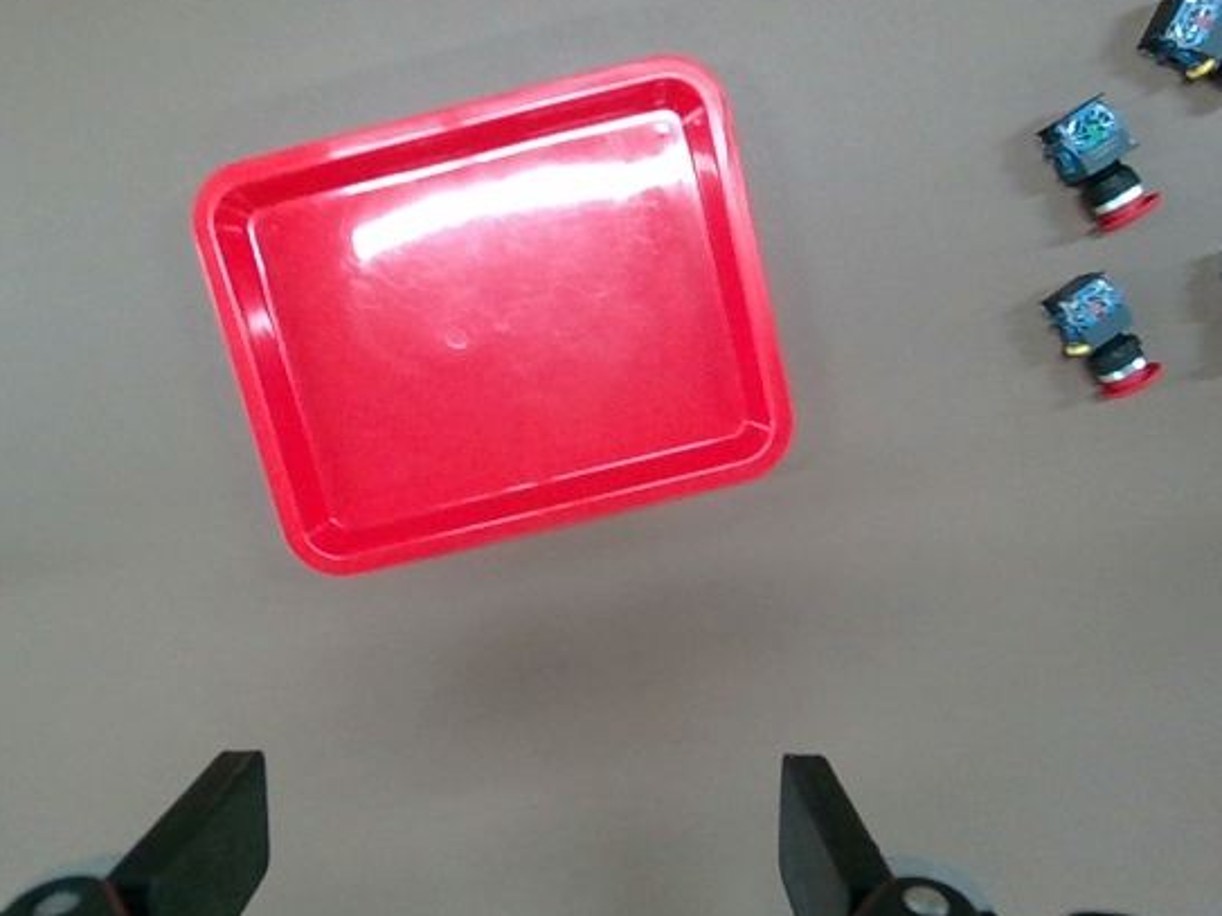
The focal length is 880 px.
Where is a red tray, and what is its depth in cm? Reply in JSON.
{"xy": [496, 316], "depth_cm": 56.2}
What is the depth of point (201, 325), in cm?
56.1
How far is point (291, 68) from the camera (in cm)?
53.9
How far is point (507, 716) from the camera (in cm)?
60.3
